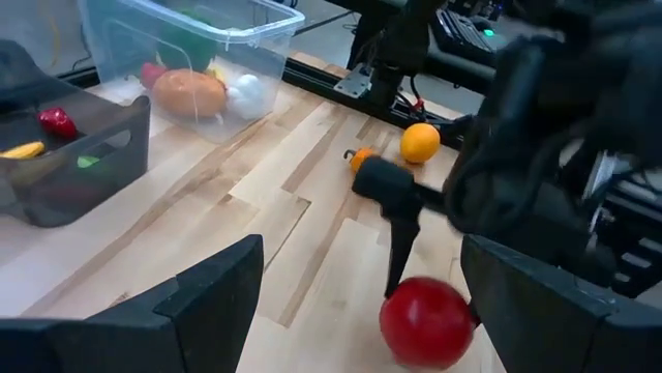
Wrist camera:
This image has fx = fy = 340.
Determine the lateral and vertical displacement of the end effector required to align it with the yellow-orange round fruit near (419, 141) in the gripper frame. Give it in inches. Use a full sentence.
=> To center the yellow-orange round fruit near (419, 141) on the tool axis, the gripper moves 4.5 inches to the right and 1.9 inches down.
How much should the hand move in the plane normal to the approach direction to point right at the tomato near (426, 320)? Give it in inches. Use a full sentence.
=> The in-plane displacement from the gripper axis to the tomato near (426, 320) amounts to 2.2 inches to the right and 4.4 inches down.
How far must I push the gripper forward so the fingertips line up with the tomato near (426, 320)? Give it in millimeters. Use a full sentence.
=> In the gripper's forward direction, the gap from the tips to the tomato near (426, 320) measures 94 millimeters.
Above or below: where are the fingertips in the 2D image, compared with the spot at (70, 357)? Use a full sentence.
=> In the 2D image, the fingertips are above the spot at (70, 357).
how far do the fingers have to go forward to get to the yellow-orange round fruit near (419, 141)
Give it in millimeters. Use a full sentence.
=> Moving straight along its axis, the tool tip reaches the level of the yellow-orange round fruit near (419, 141) after 397 millimeters.
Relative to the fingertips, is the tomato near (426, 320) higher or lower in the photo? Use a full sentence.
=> The tomato near (426, 320) is lower in the photo.
